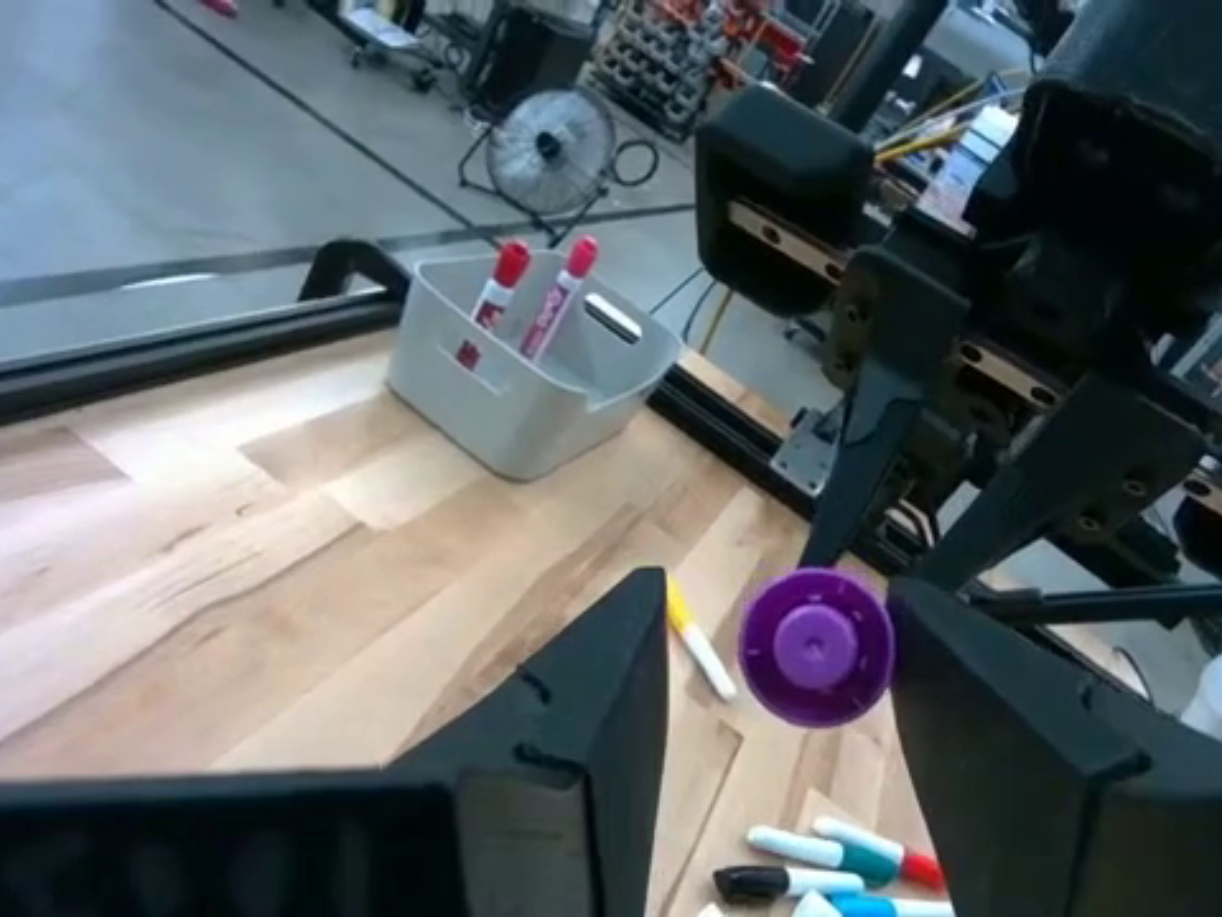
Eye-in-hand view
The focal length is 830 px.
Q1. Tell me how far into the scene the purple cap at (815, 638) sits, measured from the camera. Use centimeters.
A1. ~9.3 centimeters

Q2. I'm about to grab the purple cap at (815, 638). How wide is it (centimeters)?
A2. ~1.8 centimeters

